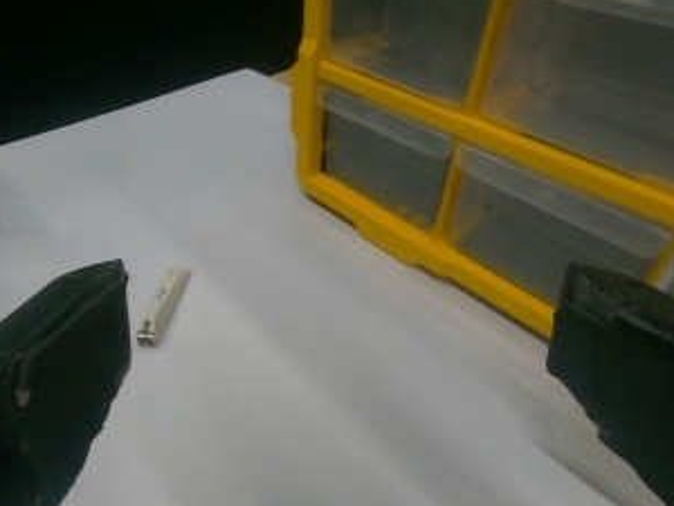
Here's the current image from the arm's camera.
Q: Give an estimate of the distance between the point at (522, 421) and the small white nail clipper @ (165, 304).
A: 23 cm
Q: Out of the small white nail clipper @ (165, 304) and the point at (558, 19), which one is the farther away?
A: The small white nail clipper @ (165, 304)
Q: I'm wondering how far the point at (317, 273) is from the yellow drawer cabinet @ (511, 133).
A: 16 cm
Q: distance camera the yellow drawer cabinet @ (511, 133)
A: 28 cm
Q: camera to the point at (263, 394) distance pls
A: 28 cm
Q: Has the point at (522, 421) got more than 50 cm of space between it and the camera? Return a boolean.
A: False
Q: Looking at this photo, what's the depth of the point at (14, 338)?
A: 6 cm
